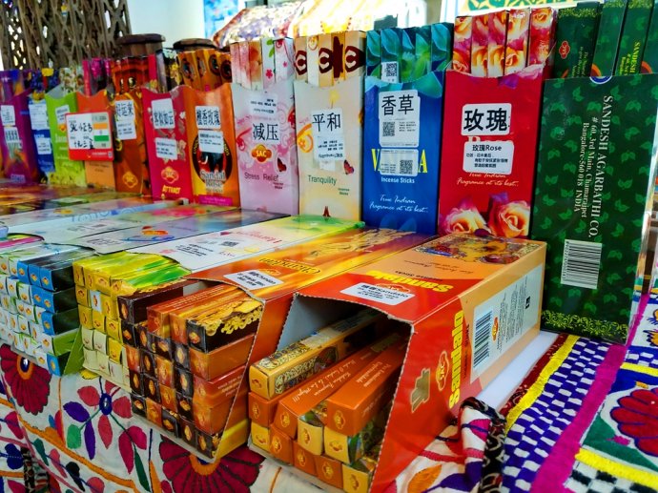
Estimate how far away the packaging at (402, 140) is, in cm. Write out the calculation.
Edges: (411, 27), (394, 229)
Actual size ≈ 20.3 cm
Size in pixels = √((411 - 394)² + (229 - 27)²) = 203 px
Focal length ≈ 490 px
Depth = focal length × actual size / size in pixels = 490 × 20.3 / 203 = 49.0 cm
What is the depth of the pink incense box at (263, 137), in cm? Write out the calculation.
Edges: (263, 38), (270, 212)
Actual size ≈ 20.2 cm
Size in pixels = √((270 - 263)² + (212 - 38)²) = 174 px
Depth = focal length × actual size / size in pixels = 490 × 20.2 / 174 = 56.9 cm
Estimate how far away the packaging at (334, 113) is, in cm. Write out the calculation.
Edges: (330, 32), (325, 216)
Actual size ≈ 19.9 cm
Size in pixels = √((330 - 325)² + (216 - 32)²) = 184 px
Depth = focal length × actual size / size in pixels = 490 × 19.9 / 184 = 53.0 cm
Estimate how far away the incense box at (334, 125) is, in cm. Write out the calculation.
Edges: (330, 32), (325, 216)
Actual size ≈ 19.9 cm
Size in pixels = √((330 - 325)² + (216 - 32)²) = 184 px
Depth = focal length × actual size / size in pixels = 490 × 19.9 / 184 = 53.0 cm
